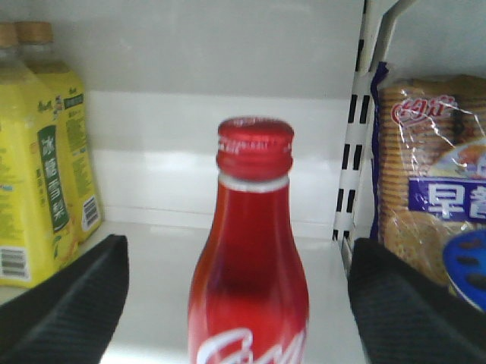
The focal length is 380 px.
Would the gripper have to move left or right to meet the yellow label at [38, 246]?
left
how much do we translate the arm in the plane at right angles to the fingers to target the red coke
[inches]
right by 0.1 in; down by 0.8 in
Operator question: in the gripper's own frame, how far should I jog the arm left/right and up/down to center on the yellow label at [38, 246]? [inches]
left by 6.5 in; down by 4.0 in
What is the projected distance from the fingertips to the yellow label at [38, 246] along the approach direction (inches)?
6.7 in
